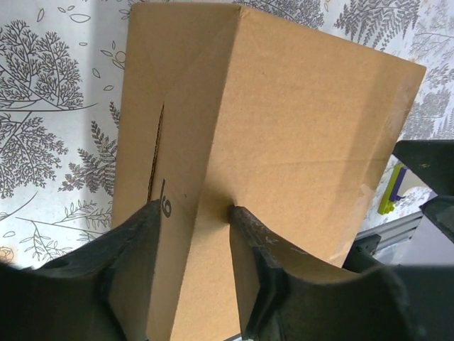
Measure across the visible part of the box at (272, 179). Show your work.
True size ~ 19.0 cm
Edges: (116, 165), (374, 189)
Size in the image = sqrt((374 - 116)**2 + (189 - 165)**2) = 259 px
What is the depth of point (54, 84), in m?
0.184
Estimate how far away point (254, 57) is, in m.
0.118
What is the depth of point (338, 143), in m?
0.176
